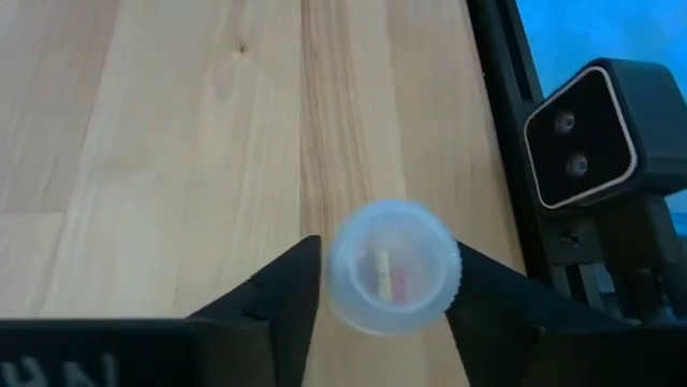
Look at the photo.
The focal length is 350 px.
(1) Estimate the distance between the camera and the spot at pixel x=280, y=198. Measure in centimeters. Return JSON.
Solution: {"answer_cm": 15.2}
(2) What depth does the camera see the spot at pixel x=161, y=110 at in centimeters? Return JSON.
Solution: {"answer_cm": 16.3}
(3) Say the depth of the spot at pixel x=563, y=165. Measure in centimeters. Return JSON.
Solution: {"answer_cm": 13.3}
